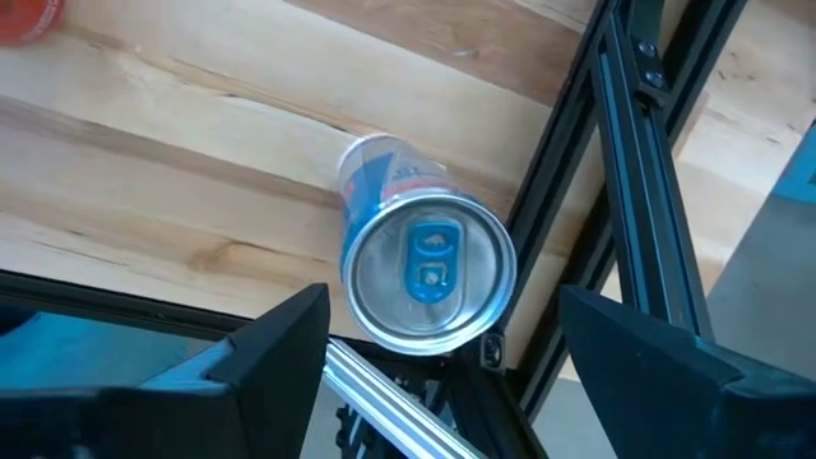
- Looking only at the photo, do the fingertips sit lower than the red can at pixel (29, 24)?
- Yes.
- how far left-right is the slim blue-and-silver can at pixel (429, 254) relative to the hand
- Left: 0.7 centimetres.
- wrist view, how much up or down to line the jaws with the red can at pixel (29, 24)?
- Up: 7.8 centimetres.
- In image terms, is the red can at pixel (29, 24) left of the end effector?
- Yes.
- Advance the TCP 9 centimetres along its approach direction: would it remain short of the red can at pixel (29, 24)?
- Yes.
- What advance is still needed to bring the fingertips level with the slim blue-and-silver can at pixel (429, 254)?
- Around 1.6 centimetres.
